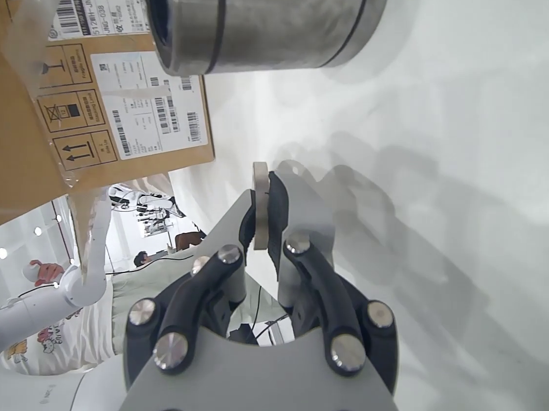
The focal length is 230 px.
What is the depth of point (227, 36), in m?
0.070
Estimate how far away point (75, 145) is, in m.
0.218
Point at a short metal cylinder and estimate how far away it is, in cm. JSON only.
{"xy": [267, 5], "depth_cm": 6.7}
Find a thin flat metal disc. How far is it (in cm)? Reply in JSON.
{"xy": [259, 187], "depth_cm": 11.8}
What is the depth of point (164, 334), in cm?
6.2
